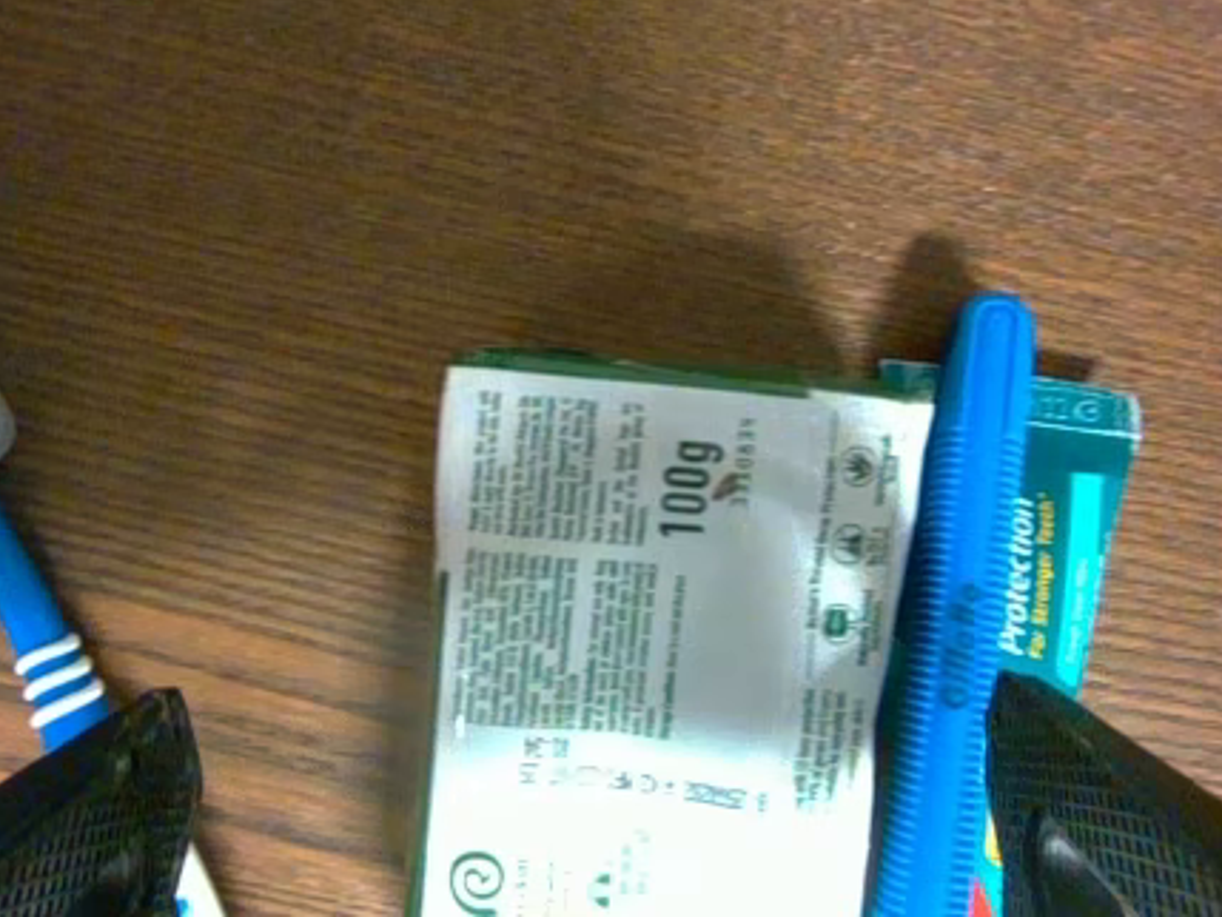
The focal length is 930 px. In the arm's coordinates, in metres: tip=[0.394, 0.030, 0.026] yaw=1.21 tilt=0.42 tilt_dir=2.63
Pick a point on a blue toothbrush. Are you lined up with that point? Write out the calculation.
Blue toothbrush: at (952, 585)
Where the gripper would land: (549, 715)
Offset right in the picture: about 0.050 m
Offset up in the picture: about 0.012 m
Picture right, in the arm's axes = (cos(yaw), sin(yaw)) = (cos(1.21), sin(1.21)) = (0.353, 0.936)
Picture up, in the arm's axes = (-sin(yaw), cos(yaw)) = (-0.936, 0.353)
Move = offset right * picture right + offset up * picture up = 0.050 * (0.353, 0.936) + 0.012 * (-0.936, 0.353) = (0.006, 0.051) m
Goal = tip + move = (0.394, 0.030) + (0.006, 0.051) = (0.400, 0.081) m
Distance to move = sqrt(0.006^2 + 0.051^2) = 0.051 m
Lined up (within 0.02 m)? 0.051 >= 0.02, so no
